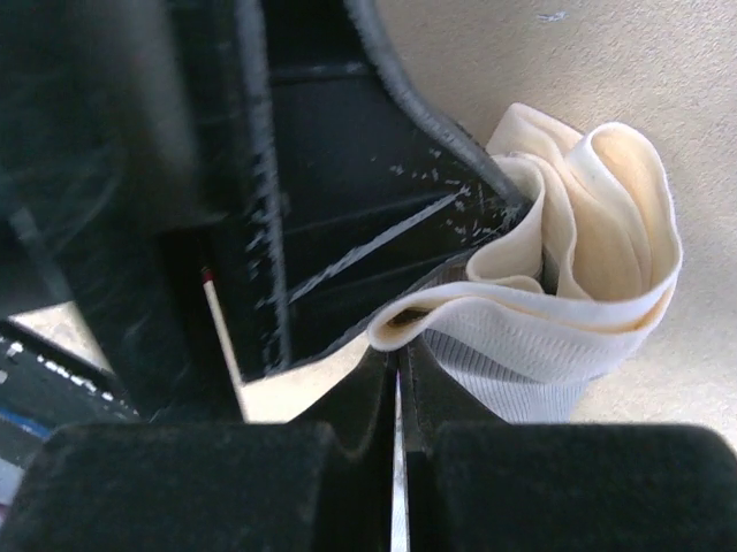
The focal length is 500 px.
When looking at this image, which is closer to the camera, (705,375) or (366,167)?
(366,167)

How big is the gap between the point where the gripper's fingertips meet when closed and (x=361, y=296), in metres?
0.046

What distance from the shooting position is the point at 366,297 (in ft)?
0.356

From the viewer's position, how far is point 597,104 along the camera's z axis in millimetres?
135

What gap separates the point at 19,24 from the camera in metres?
0.041

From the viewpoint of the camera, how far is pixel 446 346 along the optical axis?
12.6 centimetres

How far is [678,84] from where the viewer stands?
12.7 centimetres

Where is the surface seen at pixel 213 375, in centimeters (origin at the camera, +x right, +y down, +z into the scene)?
(-2.5, 1.6, 8.2)

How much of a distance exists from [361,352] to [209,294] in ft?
0.457

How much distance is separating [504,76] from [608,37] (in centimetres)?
2.8

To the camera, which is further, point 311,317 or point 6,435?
point 6,435

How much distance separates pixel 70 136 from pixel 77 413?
0.285 m

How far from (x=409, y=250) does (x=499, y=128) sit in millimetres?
60

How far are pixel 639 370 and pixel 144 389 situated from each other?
0.166m

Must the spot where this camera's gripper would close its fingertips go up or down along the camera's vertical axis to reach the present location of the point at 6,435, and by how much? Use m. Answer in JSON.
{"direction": "down", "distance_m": 0.078}

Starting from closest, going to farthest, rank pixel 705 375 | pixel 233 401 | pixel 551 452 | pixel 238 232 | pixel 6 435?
1. pixel 551 452
2. pixel 238 232
3. pixel 233 401
4. pixel 705 375
5. pixel 6 435

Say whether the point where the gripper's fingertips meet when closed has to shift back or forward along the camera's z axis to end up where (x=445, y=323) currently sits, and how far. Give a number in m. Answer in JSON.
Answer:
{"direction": "back", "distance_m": 0.031}

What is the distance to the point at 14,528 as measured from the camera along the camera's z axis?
3.2cm

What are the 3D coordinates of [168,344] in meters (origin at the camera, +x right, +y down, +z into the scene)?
(-0.027, 0.009, 0.070)

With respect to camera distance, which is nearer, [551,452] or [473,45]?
[551,452]

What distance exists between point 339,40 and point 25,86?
0.036 meters

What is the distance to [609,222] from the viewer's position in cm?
13.0

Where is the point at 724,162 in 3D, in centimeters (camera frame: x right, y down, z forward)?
(10.0, -3.2, 13.3)

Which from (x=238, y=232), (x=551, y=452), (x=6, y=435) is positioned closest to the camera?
(x=551, y=452)

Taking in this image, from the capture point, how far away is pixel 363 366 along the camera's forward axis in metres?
0.109

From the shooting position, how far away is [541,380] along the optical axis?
5.31 inches

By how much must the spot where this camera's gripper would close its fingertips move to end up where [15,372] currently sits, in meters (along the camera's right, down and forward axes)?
(-0.199, 0.034, 0.131)
